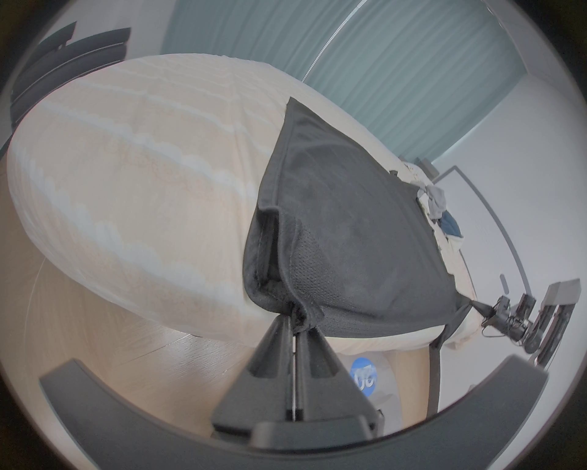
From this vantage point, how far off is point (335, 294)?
11.6 cm.

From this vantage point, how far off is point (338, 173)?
20.5 cm.

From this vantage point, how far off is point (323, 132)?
25.8 cm.

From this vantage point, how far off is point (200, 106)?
14.1 cm.

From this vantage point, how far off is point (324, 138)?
24.1 cm.

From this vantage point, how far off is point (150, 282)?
7.0 cm.

